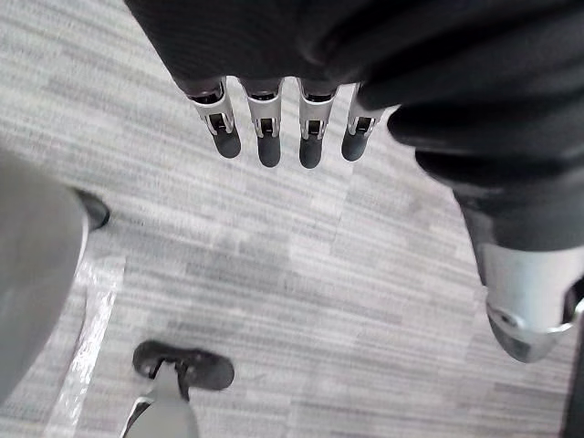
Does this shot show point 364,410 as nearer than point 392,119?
No

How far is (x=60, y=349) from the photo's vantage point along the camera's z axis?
487 millimetres

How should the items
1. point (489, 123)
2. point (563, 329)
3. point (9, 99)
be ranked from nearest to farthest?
point (489, 123), point (563, 329), point (9, 99)

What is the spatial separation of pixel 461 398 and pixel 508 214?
843mm

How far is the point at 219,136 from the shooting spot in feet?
0.501

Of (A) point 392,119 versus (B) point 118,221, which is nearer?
(A) point 392,119

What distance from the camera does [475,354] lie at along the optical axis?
28.76 inches

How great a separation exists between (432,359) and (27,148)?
946 millimetres

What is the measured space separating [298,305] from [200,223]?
266 millimetres

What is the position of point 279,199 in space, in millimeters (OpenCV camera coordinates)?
(-43, -59, 586)

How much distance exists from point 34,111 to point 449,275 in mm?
921

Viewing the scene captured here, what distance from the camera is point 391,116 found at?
0.278 feet

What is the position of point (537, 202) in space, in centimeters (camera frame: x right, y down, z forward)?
(7.1, -0.7, 8.3)

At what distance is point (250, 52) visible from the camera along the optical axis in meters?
0.075

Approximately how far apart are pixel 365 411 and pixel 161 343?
18.52 inches

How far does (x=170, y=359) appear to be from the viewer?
0.520m

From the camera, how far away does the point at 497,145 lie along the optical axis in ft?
0.210

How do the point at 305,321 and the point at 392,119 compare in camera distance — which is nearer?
the point at 392,119

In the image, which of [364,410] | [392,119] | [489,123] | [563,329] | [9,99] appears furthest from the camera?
[364,410]

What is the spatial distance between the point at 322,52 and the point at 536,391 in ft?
3.684

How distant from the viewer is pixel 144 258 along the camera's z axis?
0.527m

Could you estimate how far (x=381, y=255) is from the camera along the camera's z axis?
0.644 meters

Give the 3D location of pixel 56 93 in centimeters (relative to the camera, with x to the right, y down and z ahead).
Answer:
(-43.1, -23.6, 48.9)
